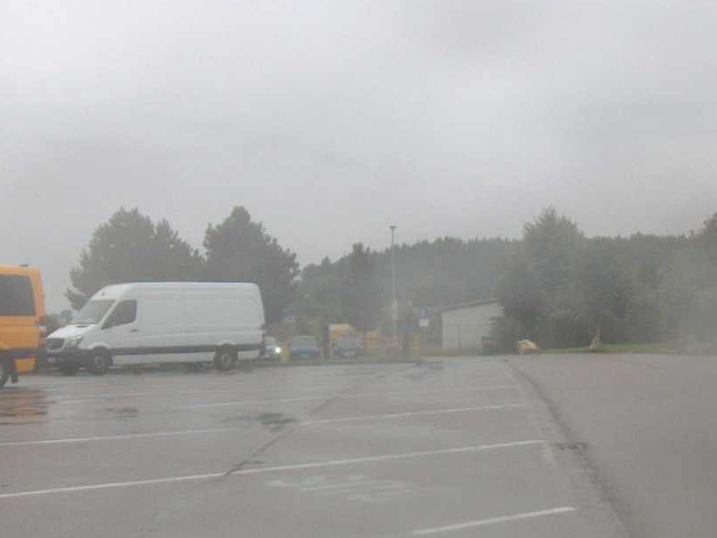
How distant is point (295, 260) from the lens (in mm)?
52366

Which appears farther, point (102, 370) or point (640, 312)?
point (640, 312)

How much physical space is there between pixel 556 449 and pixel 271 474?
3.22 metres

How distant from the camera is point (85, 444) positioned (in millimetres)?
14931

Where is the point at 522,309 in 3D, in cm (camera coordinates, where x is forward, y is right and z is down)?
(7659, 886, 206)

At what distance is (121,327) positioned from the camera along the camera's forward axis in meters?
41.2

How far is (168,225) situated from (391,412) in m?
30.5

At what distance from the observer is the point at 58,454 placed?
13.9 m

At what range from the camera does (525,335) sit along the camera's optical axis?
7827 centimetres

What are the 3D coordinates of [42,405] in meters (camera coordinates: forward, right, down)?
(27.85, -6.14, 2.52)

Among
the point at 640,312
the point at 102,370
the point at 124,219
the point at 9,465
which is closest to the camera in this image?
the point at 9,465

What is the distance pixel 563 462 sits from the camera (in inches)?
506

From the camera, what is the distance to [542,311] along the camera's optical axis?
77.6m

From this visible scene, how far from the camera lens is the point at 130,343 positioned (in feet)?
136

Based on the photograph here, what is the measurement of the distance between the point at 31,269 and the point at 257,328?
16.7 metres

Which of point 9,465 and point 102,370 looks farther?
point 102,370

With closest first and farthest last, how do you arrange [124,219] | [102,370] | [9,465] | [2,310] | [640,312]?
[9,465]
[2,310]
[102,370]
[124,219]
[640,312]

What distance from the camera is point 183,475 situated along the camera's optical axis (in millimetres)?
12281

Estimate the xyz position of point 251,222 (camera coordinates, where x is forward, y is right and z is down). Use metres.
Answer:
(52.21, -3.88, -1.61)

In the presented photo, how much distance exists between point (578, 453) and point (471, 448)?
120 cm

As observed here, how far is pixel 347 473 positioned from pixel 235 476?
0.99 m

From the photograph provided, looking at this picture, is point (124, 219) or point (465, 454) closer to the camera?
point (465, 454)

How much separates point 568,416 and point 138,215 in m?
31.9
